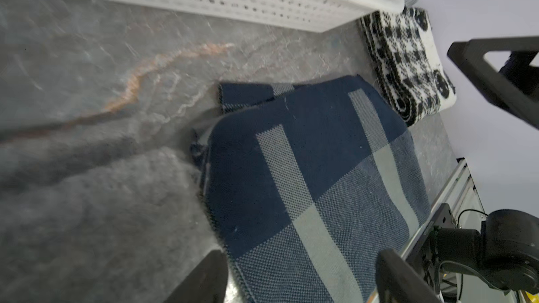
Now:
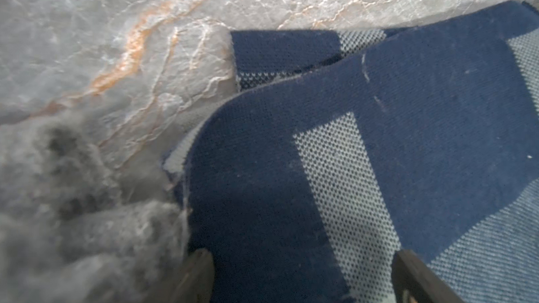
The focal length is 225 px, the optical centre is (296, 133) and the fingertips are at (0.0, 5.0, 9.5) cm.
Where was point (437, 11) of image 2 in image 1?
[307, 74]
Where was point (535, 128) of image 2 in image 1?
[362, 134]
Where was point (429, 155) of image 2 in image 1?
[317, 145]
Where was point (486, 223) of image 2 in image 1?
[344, 178]
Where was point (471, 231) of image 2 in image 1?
[338, 182]
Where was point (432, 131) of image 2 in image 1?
[318, 134]
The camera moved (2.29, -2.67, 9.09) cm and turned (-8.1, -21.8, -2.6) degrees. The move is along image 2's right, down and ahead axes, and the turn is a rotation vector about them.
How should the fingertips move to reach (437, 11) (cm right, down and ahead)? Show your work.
Same point in image 1: (307, 74)
Lens distortion: small
Corrected for the turn = (307, 74) rotated by (8.1, 21.8, 2.6) degrees = (406, 33)
Disparity in x = 406 - 437 = -31 px
Pixels from centre = 406 - 296 = 110 px
Depth = (focal length * move right - pixels from centre * move ahead) / disparity = (225 * 2.29 - 110 * 9.09) / (-31) = (515.25 - 999.9) / (-31) = -484.65 / (-31) = 15.6 cm
Right of the camera ~ 9.8 cm
Down from the camera ~ -8.0 cm
Offset = (right, down, depth) - fingertips = (9.8, -8.0, 15.6) - (0.0, 5.0, 9.5) = (9.8, -13.0, 6.1) cm
Between the fingers? no
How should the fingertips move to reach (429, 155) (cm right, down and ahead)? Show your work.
Same point in image 1: (317, 145)
Lens distortion: small
Corrected for the turn = (317, 145) rotated by (8.1, 21.8, 2.6) degrees = (412, 115)
Disparity in y = 115 - 155 = -40 px
Pixels from centre = 115 - 133 = -18 px
Depth = (focal length * move down - pixels from centre * move ahead) / disparity = (225 * (-2.67) - (-18) * 9.09) / (-40) = (-600.75 - (-163.62)) / (-40) = -437.13 / (-40) = 10.9 cm
Right of the camera = (x - centre x) * depth / focal length = (429 - 296) * 10.9 / 225 = 6.4 cm
Down from the camera = (y - centre y) * depth / focal length = (155 - 133) * 10.9 / 225 = 1.1 cm
Offset = (right, down, depth) - fingertips = (6.4, 1.1, 10.9) - (0.0, 5.0, 9.5) = (6.4, -3.9, 1.4) cm
Between the fingers? no
